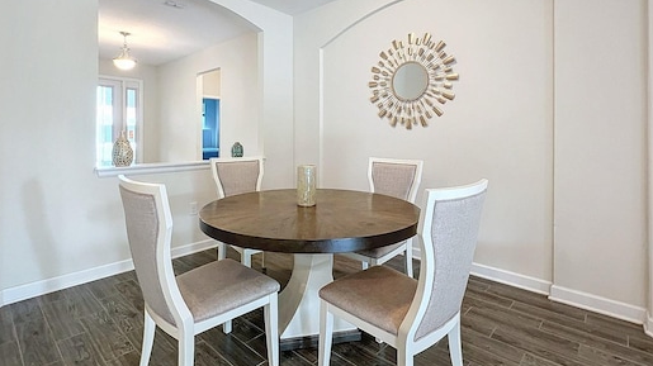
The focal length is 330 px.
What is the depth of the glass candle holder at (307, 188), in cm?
188.8
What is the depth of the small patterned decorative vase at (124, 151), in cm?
284.6
